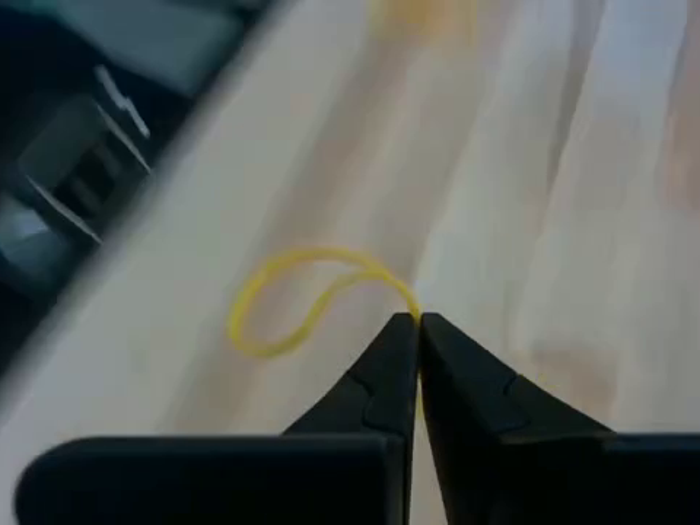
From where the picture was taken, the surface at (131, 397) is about 189 mm away.
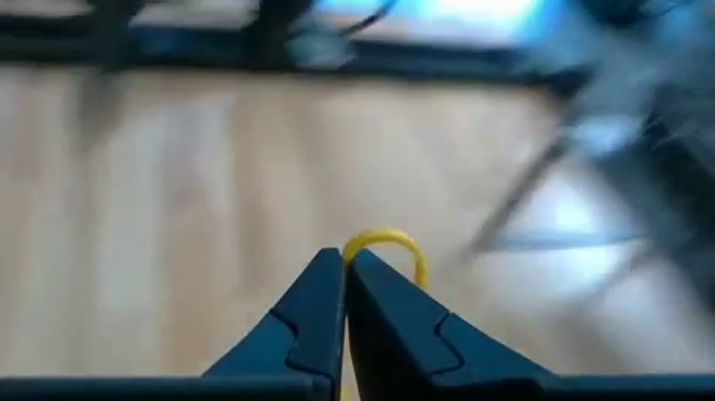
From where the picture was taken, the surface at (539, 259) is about 458 mm away.
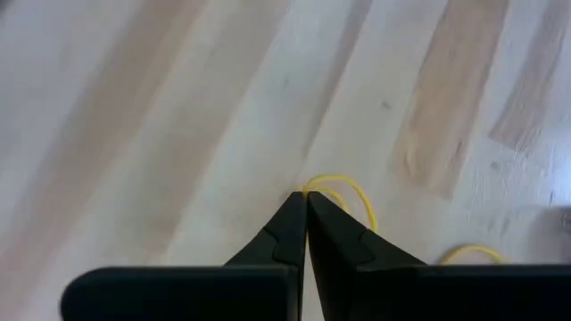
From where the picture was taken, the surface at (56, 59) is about 149 mm away.
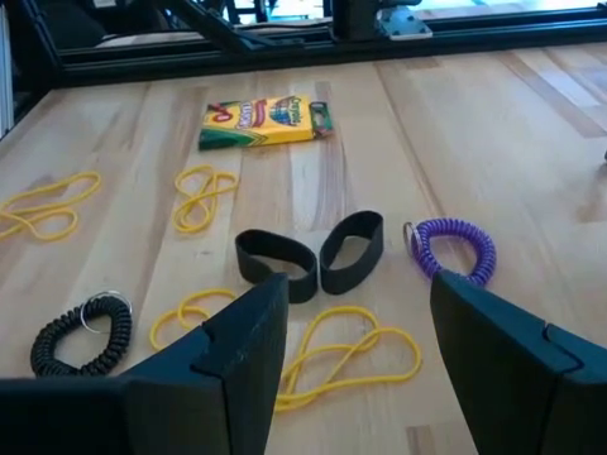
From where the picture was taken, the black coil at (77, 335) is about 225 mm away.
